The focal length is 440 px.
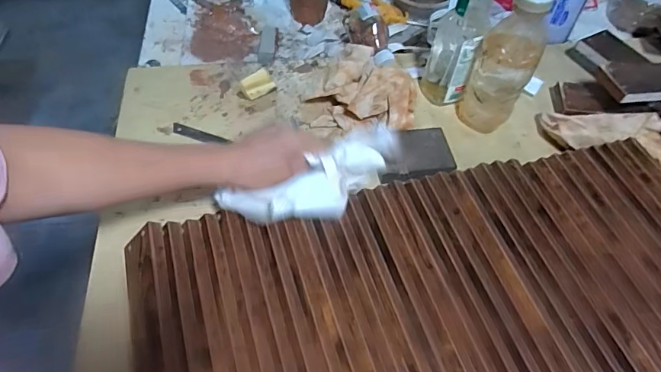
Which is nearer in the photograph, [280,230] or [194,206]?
[280,230]

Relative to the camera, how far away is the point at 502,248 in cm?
49.9

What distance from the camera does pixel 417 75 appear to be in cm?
72.9

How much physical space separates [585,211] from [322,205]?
30.8cm

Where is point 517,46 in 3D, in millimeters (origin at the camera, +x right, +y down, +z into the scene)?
(226, -171, 547)

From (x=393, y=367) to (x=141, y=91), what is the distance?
0.53 metres

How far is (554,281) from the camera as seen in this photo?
480 mm

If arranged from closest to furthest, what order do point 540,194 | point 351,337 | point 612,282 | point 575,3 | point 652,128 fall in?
point 351,337
point 612,282
point 540,194
point 652,128
point 575,3

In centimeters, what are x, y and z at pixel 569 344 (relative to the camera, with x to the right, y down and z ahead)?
(22.6, 15.0, 44.5)

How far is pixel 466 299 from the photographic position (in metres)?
0.46

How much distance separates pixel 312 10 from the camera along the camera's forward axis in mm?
755

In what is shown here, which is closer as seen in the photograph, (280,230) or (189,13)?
(280,230)

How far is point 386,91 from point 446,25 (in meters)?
0.13

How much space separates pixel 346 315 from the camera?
44.5 cm

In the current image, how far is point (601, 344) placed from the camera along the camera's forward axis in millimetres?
447

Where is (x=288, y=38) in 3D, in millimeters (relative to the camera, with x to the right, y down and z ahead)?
(-75, -262, 764)

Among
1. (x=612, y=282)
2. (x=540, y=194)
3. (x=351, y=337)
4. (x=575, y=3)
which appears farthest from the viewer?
(x=575, y=3)

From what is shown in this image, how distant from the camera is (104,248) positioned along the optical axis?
0.52m

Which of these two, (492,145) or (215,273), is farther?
(492,145)

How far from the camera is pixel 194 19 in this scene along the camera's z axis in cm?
77.8

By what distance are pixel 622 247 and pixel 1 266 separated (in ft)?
1.94

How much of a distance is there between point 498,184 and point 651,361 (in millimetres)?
216

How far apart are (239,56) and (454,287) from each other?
19.64 inches
